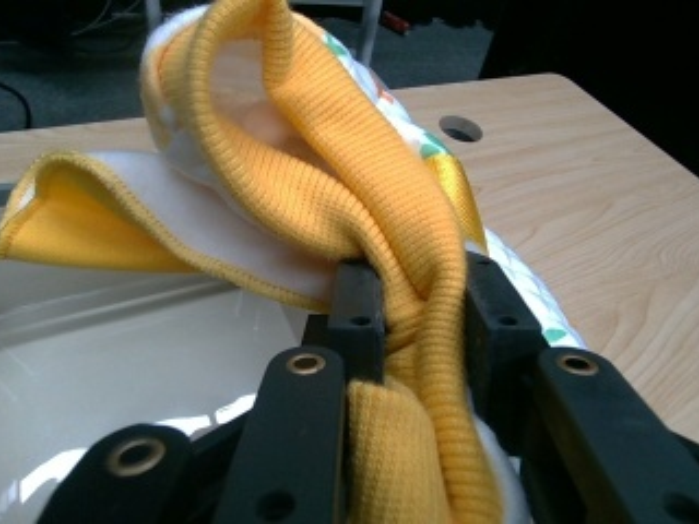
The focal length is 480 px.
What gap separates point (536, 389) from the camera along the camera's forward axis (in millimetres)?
72

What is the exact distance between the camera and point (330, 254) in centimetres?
10.9

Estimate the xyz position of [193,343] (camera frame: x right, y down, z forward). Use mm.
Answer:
(-93, 49, 287)

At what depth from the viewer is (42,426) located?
0.800ft

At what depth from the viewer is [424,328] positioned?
0.299 ft

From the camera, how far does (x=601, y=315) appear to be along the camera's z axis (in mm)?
368

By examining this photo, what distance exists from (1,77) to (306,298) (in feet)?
5.929

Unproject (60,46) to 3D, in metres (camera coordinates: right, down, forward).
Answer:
(-0.889, -0.663, 1.483)

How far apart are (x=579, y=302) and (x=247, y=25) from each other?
0.356 meters

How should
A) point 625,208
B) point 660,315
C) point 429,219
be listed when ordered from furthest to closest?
point 625,208, point 660,315, point 429,219

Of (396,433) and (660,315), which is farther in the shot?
(660,315)

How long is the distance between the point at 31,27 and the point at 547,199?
164.6cm

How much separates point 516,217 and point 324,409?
0.402m

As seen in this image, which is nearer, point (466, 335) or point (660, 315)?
point (466, 335)

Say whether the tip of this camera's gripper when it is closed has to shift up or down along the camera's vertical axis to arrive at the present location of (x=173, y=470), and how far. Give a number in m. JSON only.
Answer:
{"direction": "down", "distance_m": 0.017}

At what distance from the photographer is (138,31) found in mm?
1795

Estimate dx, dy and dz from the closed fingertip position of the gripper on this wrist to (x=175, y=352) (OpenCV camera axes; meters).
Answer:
(-0.115, 0.046, 0.168)

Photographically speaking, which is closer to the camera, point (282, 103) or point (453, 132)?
point (282, 103)

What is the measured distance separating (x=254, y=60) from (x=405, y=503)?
85mm

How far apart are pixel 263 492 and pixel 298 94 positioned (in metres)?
0.075

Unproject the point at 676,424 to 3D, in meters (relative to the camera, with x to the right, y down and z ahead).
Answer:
(0.224, 0.112, 0.314)

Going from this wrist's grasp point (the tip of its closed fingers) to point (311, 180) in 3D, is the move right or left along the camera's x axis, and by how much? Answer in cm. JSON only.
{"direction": "left", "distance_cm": 2.2}

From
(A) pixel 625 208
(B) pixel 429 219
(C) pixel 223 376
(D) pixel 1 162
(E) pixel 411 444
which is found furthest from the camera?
(A) pixel 625 208

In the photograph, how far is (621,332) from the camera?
35.9cm

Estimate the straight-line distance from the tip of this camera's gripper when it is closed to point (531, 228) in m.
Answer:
0.346

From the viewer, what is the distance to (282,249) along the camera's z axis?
118 mm

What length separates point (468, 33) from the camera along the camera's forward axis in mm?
2376
